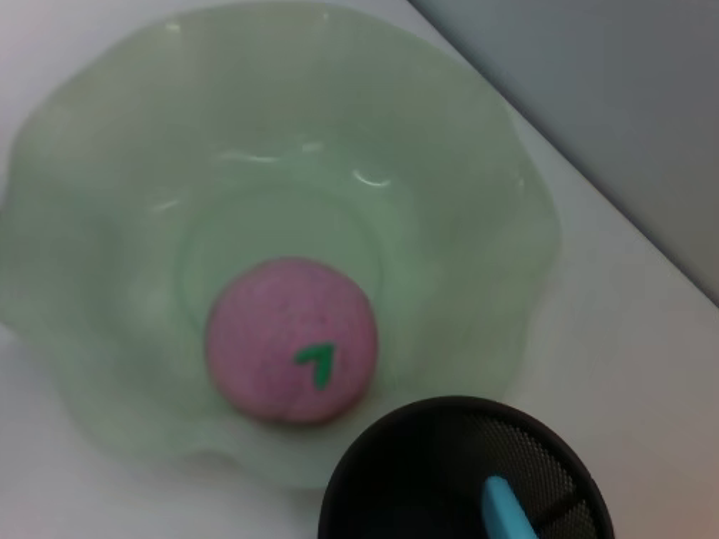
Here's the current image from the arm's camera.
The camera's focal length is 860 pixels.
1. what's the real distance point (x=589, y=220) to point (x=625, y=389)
8.5 cm.
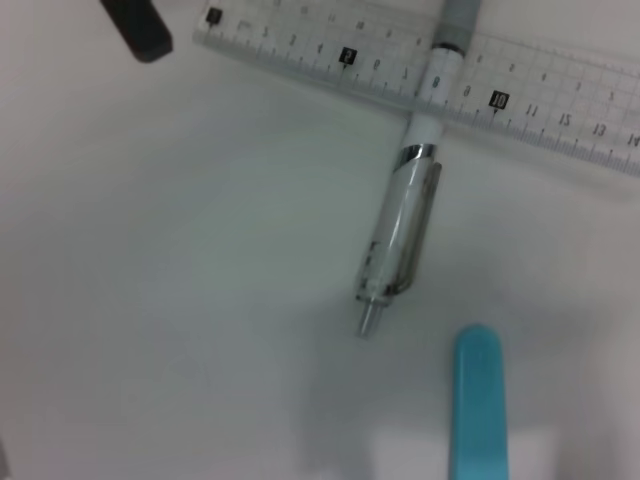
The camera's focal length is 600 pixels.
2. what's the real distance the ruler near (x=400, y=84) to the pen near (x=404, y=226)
4.5 cm.
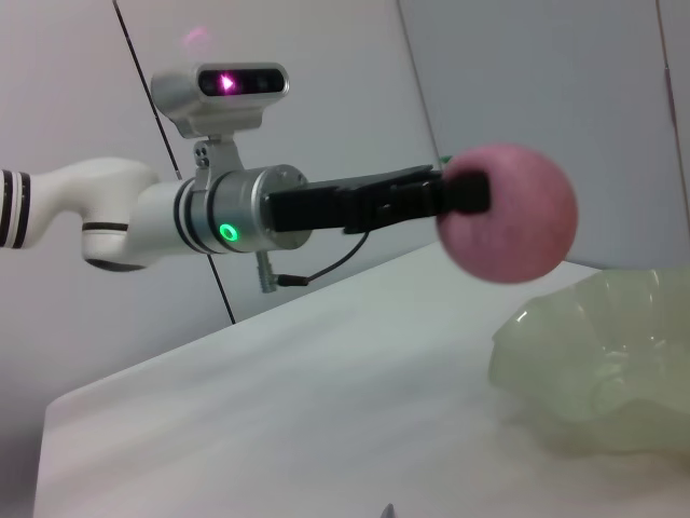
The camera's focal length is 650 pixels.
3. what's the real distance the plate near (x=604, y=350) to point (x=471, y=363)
11.8 cm.
